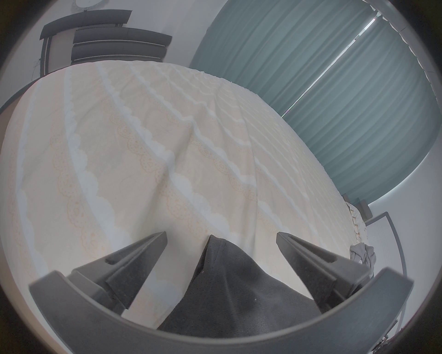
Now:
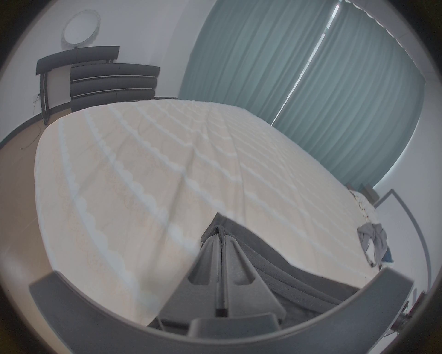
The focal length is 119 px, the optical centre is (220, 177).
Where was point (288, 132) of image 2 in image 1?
[297, 129]
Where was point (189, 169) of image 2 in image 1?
[180, 158]
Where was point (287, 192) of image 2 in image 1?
[300, 202]
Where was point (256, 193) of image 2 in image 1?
[269, 203]
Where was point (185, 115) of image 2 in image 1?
[190, 83]
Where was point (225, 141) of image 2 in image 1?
[236, 124]
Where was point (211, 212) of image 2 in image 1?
[205, 236]
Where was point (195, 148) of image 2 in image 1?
[195, 126]
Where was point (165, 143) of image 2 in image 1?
[153, 112]
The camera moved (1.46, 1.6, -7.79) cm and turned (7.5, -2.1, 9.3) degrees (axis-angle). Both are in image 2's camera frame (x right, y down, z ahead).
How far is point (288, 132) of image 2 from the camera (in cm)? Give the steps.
Same point in image 1: (297, 129)
Lens distortion: too large to triangulate
Depth: about 129.9 cm
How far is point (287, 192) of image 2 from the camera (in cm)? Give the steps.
Same point in image 1: (300, 202)
Lens distortion: too large to triangulate
Depth: about 30.1 cm
